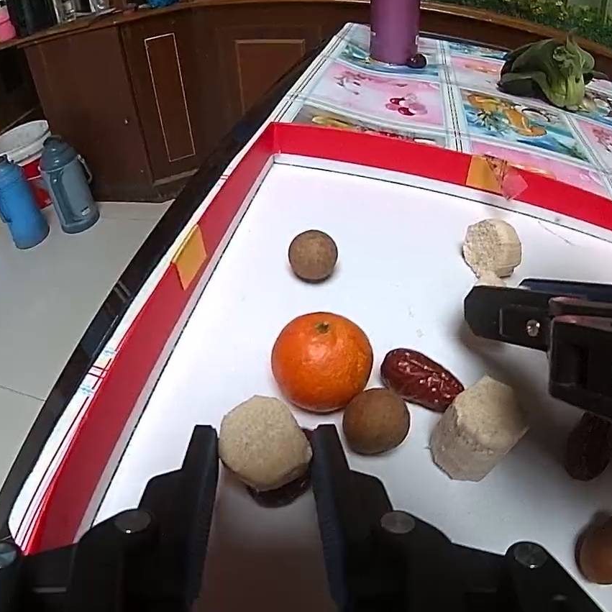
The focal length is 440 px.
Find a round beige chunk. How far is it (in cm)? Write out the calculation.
Location: (265, 445)
Endpoints: (239, 404), (283, 485)
Apparent size = √((283 − 239)² + (485 − 404)²) = 92 px
Physical size ≈ 2.5 cm
Depth = focal length × physical size ÷ apparent size = 440 × 2.5 ÷ 92 = 12.0 cm
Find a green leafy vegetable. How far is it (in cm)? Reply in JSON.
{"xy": [551, 75], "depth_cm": 36.0}
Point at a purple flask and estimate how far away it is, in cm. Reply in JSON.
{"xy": [396, 10], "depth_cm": 40.7}
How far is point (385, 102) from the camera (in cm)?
36.8
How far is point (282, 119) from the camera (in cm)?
31.7
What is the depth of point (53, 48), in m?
1.151
